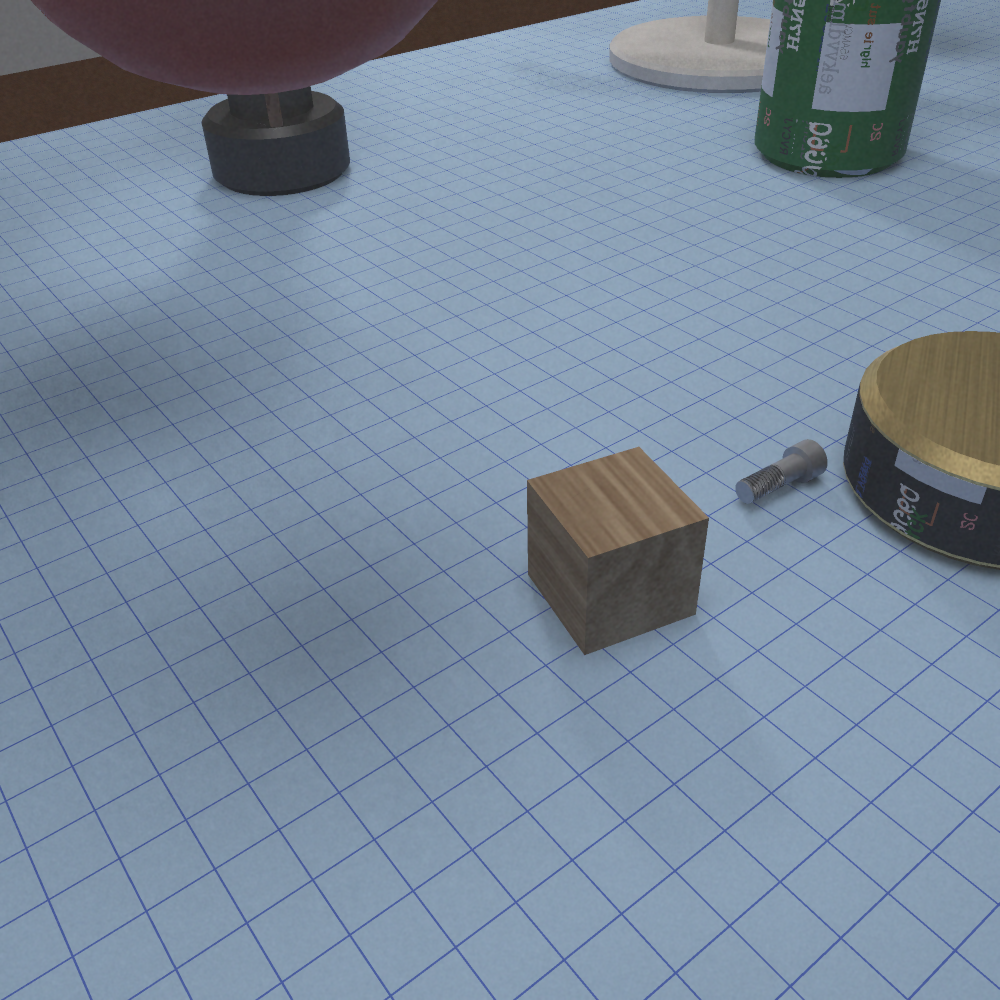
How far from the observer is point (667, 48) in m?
0.672

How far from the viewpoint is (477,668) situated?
10.14 inches

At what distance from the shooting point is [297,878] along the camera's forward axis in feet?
0.696

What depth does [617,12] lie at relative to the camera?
0.815 metres

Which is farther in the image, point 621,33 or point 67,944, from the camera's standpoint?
point 621,33

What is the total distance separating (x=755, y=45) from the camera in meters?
0.672

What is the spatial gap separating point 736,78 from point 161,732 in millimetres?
557

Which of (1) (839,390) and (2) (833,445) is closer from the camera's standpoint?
(2) (833,445)

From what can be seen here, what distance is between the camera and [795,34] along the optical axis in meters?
0.485

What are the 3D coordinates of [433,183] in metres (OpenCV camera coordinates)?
(-0.036, -0.170, 0.527)

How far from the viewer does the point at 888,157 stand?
0.511 m

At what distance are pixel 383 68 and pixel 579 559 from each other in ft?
1.875

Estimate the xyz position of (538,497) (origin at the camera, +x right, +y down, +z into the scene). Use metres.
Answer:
(0.010, -0.001, 0.259)

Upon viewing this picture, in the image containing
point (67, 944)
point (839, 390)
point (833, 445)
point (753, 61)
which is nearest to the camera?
point (67, 944)

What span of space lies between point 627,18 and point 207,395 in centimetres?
59.7

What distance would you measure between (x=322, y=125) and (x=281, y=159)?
2.8 cm

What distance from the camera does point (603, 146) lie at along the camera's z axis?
565 millimetres
